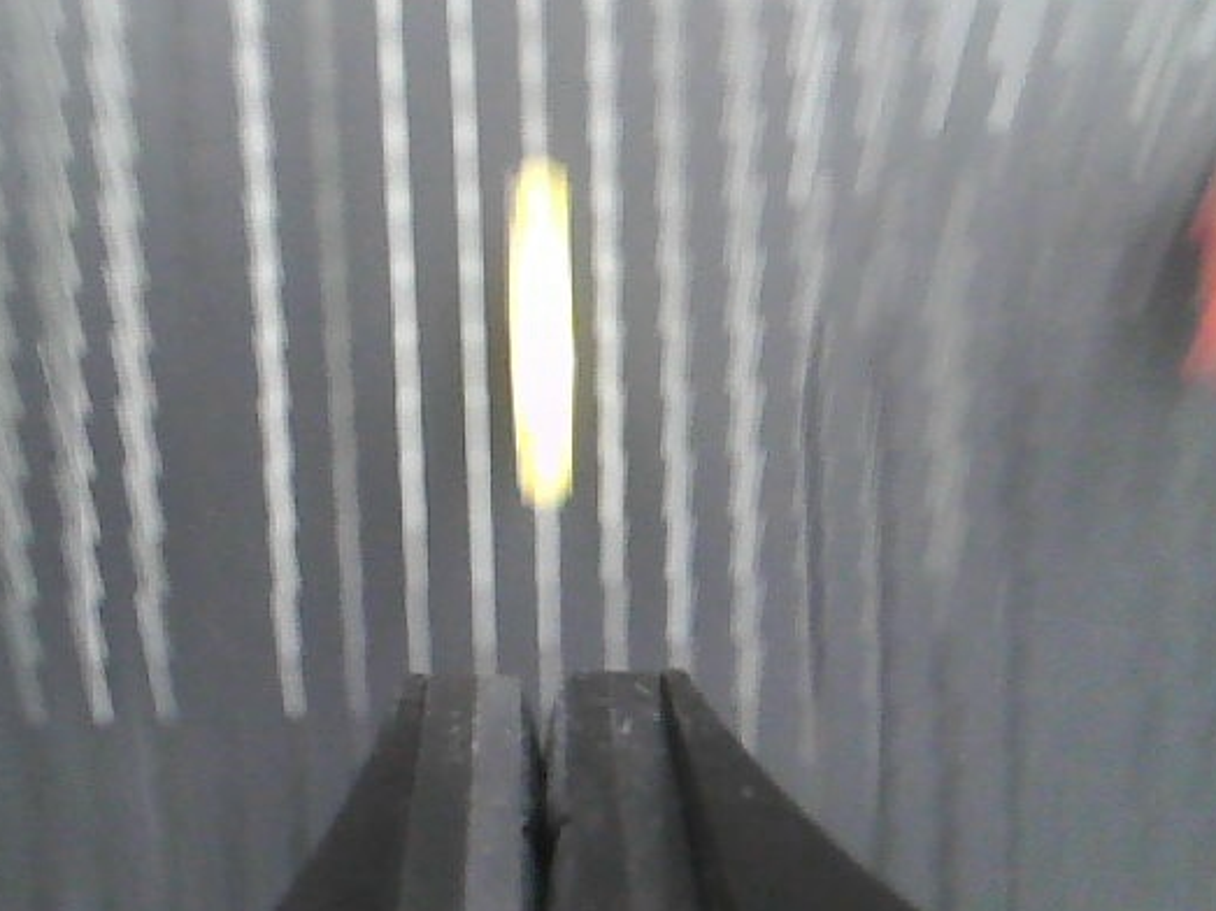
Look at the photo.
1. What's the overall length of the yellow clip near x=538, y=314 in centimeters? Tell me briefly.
8.2 cm end to end.
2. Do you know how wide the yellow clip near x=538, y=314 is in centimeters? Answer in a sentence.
It's about 1.4 cm across.
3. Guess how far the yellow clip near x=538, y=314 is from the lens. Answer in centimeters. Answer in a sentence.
The yellow clip near x=538, y=314 sits about 24.4 cm away.
